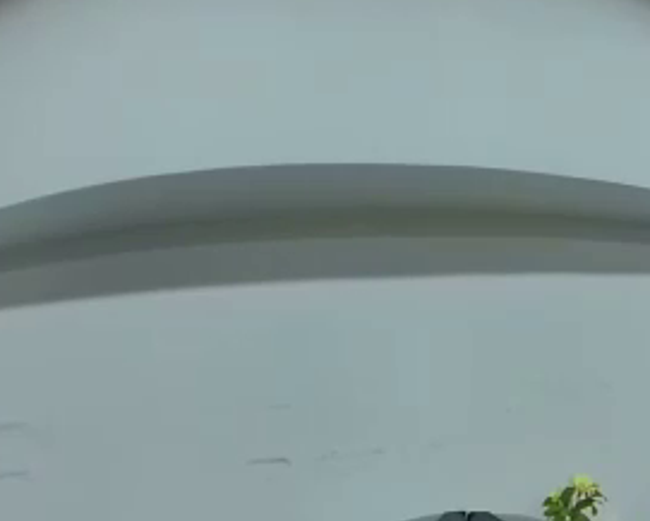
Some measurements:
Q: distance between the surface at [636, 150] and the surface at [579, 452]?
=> 777 millimeters
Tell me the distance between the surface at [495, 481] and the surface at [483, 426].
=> 115 millimeters
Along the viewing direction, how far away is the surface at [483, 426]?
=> 604 millimeters
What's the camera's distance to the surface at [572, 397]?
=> 598 millimeters
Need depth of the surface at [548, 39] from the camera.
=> 896 millimeters
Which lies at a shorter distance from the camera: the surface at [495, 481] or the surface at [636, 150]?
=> the surface at [495, 481]
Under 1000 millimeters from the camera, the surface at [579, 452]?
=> yes
